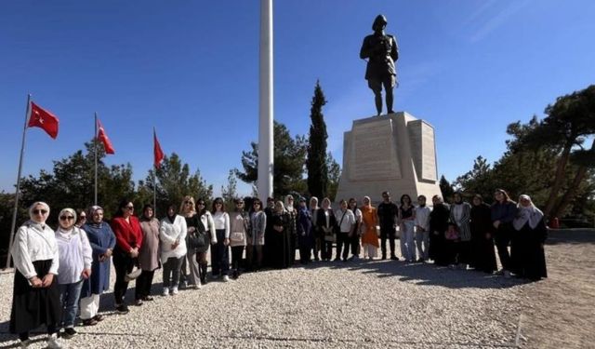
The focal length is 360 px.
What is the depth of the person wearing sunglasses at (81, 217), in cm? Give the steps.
Edge pixels: (82, 209), (80, 227)
Physical size ≈ 28.9 cm
Size in pixels = √((82 - 80)² + (227 - 209)²) = 18 px
Depth = focal length · physical size / size in pixels = 360 · 28.9 / 18 = 578.0 cm
